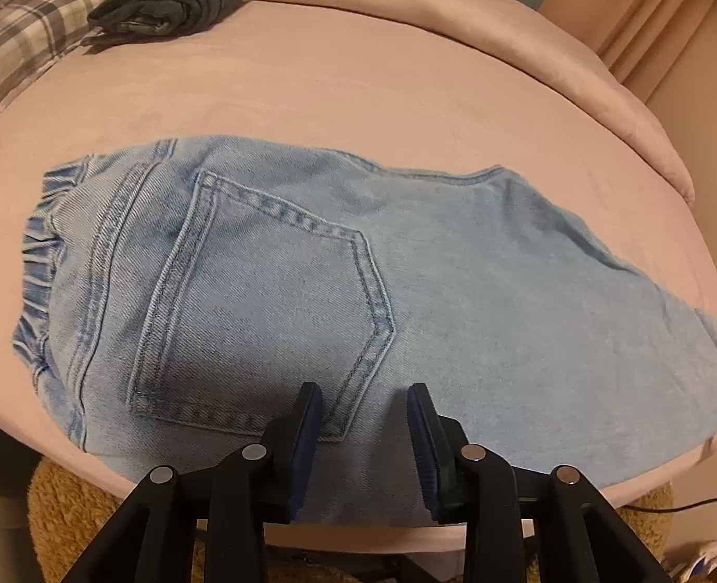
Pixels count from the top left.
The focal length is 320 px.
I want to know how far the pink bed at <370, 98> is from the camera. No need to be exact.
=> 25 cm.
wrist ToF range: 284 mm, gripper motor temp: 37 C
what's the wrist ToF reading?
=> The wrist ToF reads 284 mm.
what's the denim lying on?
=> It's lying on a soft, pink, padded-looking surface, like a bed.
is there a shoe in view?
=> No, I don't see a shoe in view.
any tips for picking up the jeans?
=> Pinch a thick part like the waistband and lift slowly so the fabric doesn't slip or bunch up.
